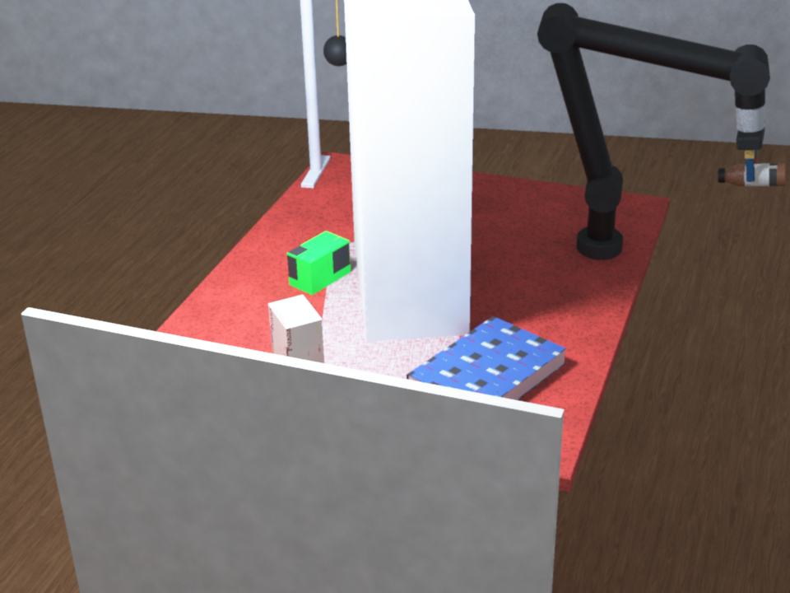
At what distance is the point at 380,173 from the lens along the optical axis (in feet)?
7.122

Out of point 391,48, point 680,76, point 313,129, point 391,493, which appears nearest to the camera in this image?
point 391,493

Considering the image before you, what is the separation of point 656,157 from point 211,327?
9.684 ft

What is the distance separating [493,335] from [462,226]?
21.7cm

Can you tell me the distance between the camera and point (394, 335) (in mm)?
2353

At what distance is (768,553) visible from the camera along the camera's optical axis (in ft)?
9.928

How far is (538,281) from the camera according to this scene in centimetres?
253.2

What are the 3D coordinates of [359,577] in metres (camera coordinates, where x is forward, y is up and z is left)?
(2.028, -0.462, 0.059)

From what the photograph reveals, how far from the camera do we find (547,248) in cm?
264.7

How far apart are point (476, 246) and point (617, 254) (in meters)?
0.301

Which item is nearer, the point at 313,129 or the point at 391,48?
the point at 391,48

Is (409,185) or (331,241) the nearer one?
(409,185)

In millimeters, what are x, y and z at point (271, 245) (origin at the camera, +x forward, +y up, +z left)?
(2682, 112, 269)

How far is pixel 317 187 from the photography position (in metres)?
2.915

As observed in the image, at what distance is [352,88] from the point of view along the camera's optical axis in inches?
89.10

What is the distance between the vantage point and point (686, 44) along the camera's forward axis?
2.357 m

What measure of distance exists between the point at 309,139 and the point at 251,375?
3.776ft
